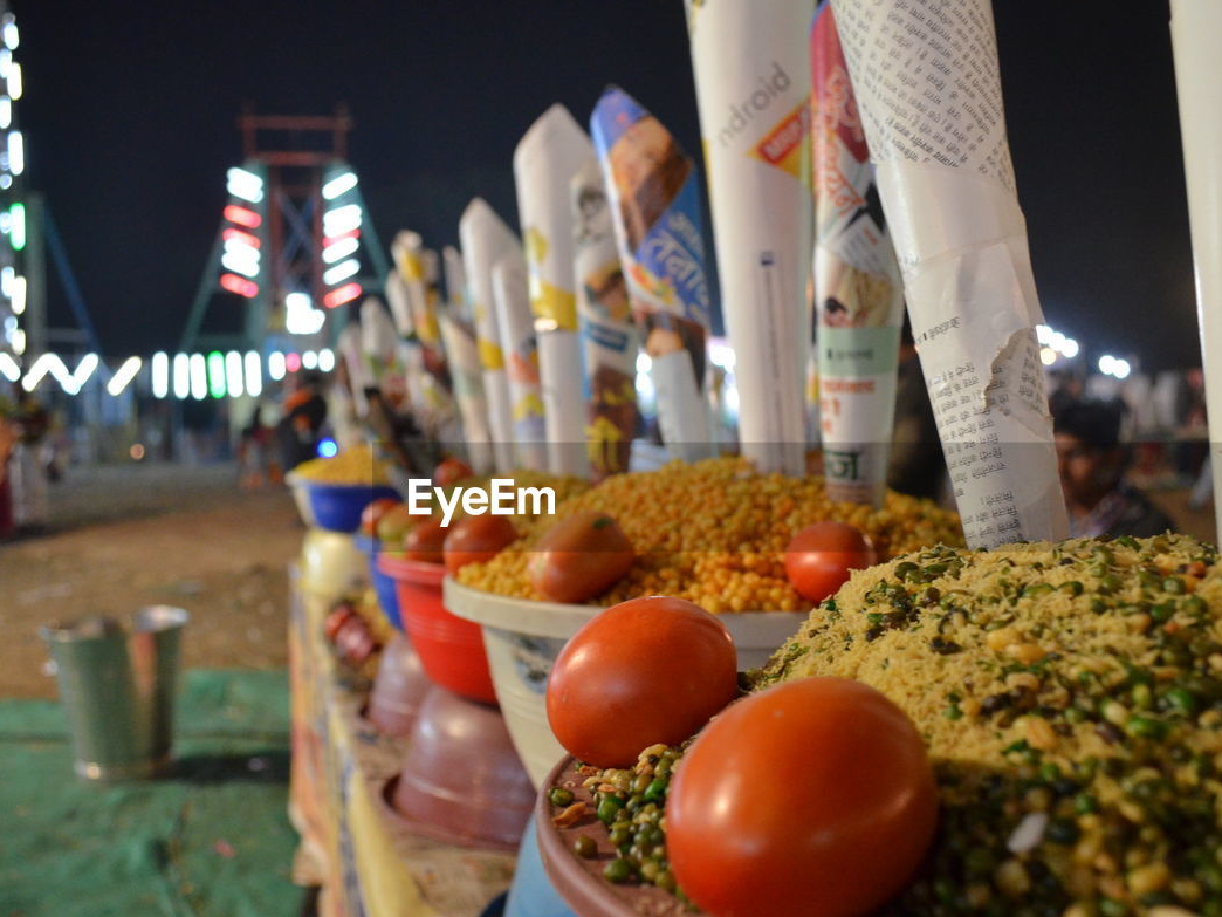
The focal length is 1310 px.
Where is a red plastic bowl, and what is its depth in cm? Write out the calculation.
Location: (440, 630)
Edges: (391, 554), (484, 703)
Apparent size = √((484 - 391)² + (703 - 554)²) = 176 px
True size ≈ 15.8 cm
Depth = focal length × true size / apparent size = 1310 × 15.8 / 176 = 117.6 cm
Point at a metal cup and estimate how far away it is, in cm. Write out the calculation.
Location: (118, 690)
Edges: (118, 623), (118, 779)
Apparent size = 779 - 623 = 156 px
True size ≈ 25.9 cm
Depth = focal length × true size / apparent size = 1310 × 25.9 / 156 = 217.5 cm
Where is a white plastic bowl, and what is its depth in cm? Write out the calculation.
Location: (544, 640)
Edges: (488, 663), (796, 630)
Apparent size = √((796 - 488)² + (663 - 630)²) = 310 px
True size ≈ 22.4 cm
Depth = focal length × true size / apparent size = 1310 × 22.4 / 310 = 94.7 cm
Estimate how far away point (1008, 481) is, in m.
0.755
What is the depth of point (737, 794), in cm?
54.3
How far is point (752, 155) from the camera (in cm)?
105.5
